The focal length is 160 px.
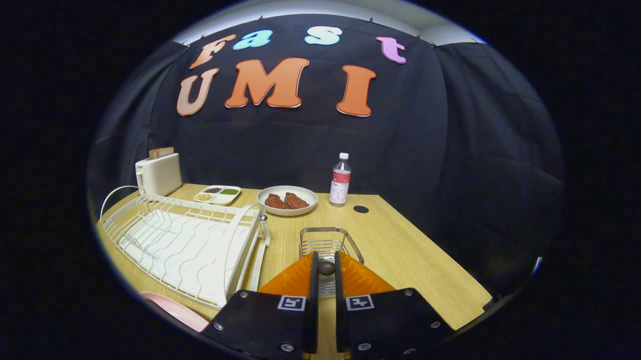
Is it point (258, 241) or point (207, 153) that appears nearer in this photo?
point (258, 241)

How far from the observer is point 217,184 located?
652mm

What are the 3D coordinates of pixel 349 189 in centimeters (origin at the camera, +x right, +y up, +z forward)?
(11.2, -1.3, 71.6)

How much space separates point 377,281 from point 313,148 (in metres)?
0.606

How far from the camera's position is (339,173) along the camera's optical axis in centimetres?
48.6

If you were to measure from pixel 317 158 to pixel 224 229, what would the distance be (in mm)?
464

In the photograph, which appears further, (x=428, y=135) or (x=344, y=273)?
(x=428, y=135)

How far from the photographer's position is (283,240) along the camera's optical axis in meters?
0.319

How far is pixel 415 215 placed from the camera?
0.775 m

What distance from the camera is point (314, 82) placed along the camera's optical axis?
1.756 ft

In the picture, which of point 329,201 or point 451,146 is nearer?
point 329,201

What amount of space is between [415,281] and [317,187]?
0.556 m

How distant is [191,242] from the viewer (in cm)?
22.8

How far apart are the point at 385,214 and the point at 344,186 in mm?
167

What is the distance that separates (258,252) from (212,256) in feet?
0.294

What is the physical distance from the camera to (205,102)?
1.666 feet

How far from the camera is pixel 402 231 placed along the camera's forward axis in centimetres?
38.6

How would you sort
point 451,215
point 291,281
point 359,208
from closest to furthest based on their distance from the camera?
point 291,281
point 359,208
point 451,215

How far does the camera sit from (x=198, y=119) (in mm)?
534

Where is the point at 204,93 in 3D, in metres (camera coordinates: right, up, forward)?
(-0.569, 0.507, 0.488)

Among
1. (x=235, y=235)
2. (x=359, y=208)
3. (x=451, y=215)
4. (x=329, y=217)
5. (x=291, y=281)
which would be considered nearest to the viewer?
(x=291, y=281)

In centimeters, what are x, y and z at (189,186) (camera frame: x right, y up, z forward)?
(-57.0, 0.2, 51.8)

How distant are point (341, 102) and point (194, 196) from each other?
671 mm
